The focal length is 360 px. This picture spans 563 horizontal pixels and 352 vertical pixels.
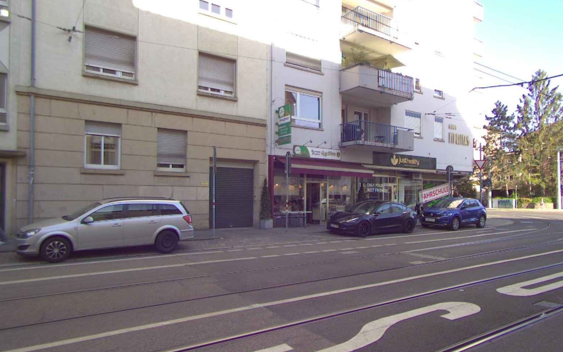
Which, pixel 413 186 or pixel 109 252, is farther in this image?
pixel 413 186

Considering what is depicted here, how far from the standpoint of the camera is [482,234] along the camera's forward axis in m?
13.5

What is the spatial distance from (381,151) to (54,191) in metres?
16.4

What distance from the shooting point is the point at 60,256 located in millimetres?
8717

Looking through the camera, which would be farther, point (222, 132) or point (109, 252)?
point (222, 132)

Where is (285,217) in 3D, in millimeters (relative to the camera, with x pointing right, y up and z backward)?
(147, -1670, -15147)

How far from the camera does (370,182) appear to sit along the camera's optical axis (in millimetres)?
21520

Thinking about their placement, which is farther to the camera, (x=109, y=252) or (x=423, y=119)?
(x=423, y=119)

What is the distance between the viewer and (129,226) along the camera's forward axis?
9692 millimetres

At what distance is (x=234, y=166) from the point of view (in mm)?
16249

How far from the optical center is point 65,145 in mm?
12299

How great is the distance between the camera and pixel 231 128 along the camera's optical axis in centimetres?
1577

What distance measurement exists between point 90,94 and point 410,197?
20.6 meters

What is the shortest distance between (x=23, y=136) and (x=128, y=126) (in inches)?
126

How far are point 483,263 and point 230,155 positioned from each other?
10716 mm

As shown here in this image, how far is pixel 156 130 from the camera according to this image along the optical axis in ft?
46.5

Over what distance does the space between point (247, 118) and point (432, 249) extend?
31.4 feet

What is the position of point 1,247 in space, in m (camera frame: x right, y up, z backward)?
(-7.52, -1.84, -9.63)

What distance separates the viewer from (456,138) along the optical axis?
2539 centimetres

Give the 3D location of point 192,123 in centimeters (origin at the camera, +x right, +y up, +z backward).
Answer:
(-362, 205, -1480)

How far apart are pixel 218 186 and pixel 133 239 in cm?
623

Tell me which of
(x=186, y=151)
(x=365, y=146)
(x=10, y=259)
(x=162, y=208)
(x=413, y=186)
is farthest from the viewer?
(x=413, y=186)

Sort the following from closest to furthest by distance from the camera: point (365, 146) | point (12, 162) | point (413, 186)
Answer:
point (12, 162) → point (365, 146) → point (413, 186)
